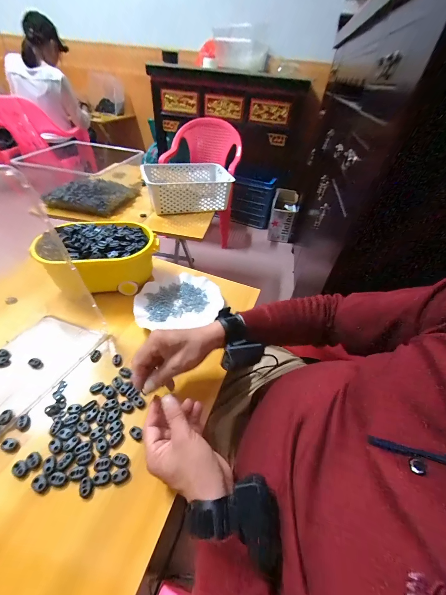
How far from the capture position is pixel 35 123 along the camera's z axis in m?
1.605

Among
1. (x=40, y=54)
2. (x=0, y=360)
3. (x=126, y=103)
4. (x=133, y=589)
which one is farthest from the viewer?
(x=126, y=103)

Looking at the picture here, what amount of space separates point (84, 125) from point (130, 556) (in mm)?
2238

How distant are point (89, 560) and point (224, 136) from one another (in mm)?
1729

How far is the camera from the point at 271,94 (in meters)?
1.270

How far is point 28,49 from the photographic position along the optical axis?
143.7cm

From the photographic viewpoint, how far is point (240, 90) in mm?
1284

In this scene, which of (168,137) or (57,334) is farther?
(168,137)

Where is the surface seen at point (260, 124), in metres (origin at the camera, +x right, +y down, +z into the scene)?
(0.234, -1.078, 1.504)

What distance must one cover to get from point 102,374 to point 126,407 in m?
0.078

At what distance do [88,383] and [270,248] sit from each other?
152.2 cm

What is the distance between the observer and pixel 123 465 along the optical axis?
31.9 cm

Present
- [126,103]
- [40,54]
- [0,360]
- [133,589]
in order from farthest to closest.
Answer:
[126,103] → [40,54] → [0,360] → [133,589]

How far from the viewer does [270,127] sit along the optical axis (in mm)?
1513

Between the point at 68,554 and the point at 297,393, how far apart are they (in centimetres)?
37.1

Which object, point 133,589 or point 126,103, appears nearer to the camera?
point 133,589

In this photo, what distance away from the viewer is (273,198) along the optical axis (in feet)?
5.498

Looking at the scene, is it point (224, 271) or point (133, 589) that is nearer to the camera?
point (133, 589)

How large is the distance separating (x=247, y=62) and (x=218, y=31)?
0.807 feet

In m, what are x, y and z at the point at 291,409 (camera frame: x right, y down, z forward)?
(0.116, 0.190, 0.409)

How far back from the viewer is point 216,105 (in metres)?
1.437

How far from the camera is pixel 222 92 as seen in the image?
1.334 meters

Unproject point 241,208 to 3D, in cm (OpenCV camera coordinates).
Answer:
(13.5, -64.6, 174.9)
